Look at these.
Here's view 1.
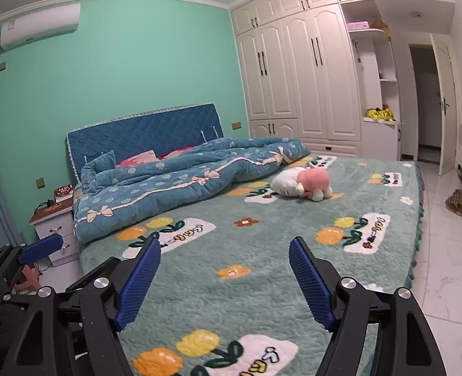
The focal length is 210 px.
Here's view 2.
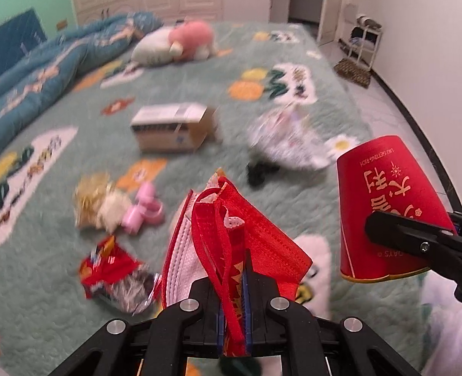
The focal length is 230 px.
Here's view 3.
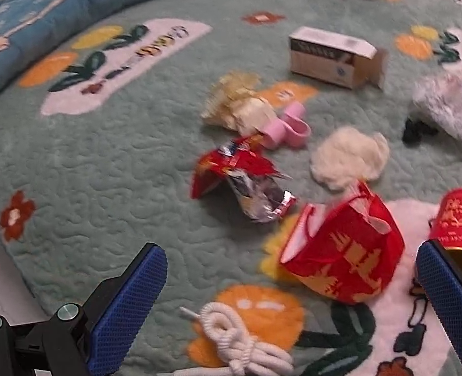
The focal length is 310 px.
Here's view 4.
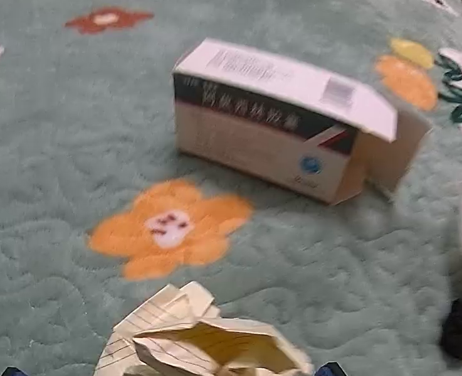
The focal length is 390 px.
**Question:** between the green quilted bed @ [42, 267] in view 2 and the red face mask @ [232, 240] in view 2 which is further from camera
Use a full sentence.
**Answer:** From the camera's viewpoint, the farther of the green quilted bed @ [42, 267] in view 2 and the red face mask @ [232, 240] in view 2 is the green quilted bed.

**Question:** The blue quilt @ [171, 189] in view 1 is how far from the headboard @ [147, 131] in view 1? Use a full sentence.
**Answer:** distance from the headboard @ [147, 131] in view 1 to the blue quilt @ [171, 189] in view 1 is roughly 4.4 ft

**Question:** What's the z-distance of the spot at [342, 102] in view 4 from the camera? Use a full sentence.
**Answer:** The range from the camera to the spot at [342, 102] in view 4 is 0.6 ft.

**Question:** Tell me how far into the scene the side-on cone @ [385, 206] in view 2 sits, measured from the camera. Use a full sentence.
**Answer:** Looking through the camera, the side-on cone @ [385, 206] in view 2 is about 0.4 ft away.

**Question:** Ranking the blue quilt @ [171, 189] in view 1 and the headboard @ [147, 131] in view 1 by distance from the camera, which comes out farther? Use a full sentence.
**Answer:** Checking the blue quilt @ [171, 189] in view 1 against the headboard @ [147, 131] in view 1, the farther from the camera turns out to be the headboard.

